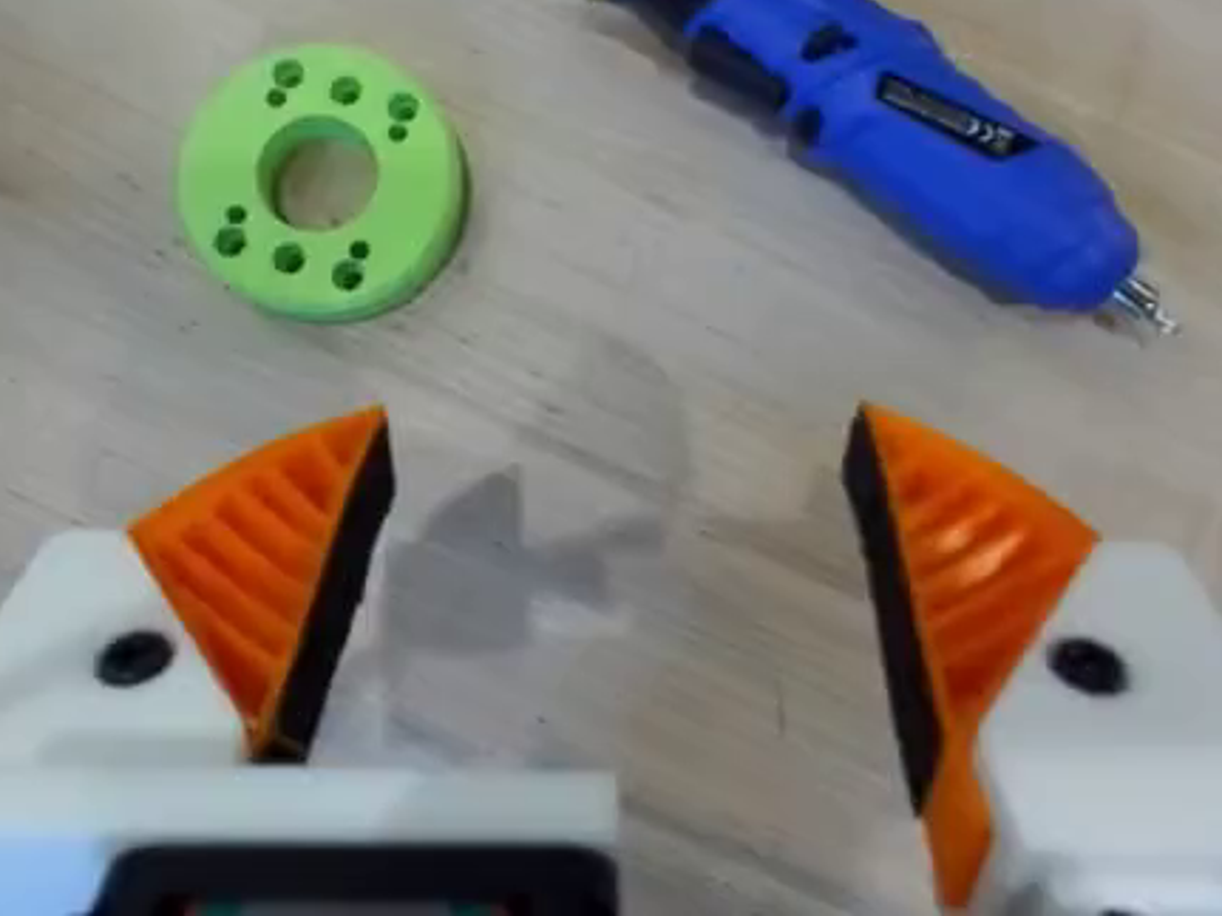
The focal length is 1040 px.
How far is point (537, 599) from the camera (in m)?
0.330
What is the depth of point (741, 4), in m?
0.322
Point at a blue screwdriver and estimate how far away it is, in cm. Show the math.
Pixel: (854, 103)
Endpoints: (831, 178), (931, 40)
Span in pixels = sqrt((931 - 831)**2 + (178 - 40)**2) = 170 px
Real span ~ 5.1 cm
Depth = focal length * real span / span in pixels = 1040 * 5.1 / 170 = 31.2 cm
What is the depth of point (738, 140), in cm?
35.2
